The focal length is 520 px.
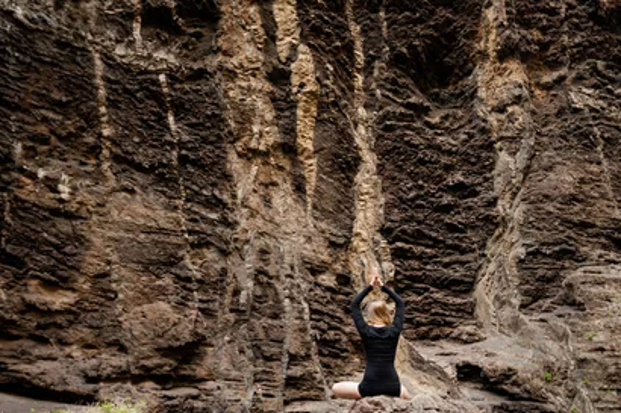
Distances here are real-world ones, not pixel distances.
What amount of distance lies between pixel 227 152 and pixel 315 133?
92.8 inches

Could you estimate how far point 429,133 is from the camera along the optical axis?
47.4ft

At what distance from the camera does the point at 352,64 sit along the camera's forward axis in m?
13.8

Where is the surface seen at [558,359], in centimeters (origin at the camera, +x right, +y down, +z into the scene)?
(530, 329, 1113)

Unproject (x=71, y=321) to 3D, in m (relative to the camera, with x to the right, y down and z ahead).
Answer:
(-3.28, 1.58, 6.94)

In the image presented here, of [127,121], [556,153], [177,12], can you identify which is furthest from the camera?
[556,153]

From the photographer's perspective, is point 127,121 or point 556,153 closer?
point 127,121

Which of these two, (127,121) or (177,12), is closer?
(127,121)

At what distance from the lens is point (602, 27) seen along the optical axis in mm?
16541

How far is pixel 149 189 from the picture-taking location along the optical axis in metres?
8.40

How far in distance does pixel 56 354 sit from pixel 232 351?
8.56ft

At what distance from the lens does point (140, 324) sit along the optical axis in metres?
7.46

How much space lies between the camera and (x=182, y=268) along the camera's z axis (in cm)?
821

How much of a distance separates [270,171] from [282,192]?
473 millimetres

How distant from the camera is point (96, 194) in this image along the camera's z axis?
772cm

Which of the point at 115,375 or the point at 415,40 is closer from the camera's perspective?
the point at 115,375

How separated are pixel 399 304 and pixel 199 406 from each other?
3.62m

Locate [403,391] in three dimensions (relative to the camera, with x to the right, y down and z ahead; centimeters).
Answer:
(93, 185, 512)

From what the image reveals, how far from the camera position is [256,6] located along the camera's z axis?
1077cm

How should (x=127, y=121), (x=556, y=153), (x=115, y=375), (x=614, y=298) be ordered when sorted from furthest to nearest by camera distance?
(x=556, y=153), (x=614, y=298), (x=127, y=121), (x=115, y=375)

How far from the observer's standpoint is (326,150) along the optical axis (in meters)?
11.4

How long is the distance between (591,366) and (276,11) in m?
10.1

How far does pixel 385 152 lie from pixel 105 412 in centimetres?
1008
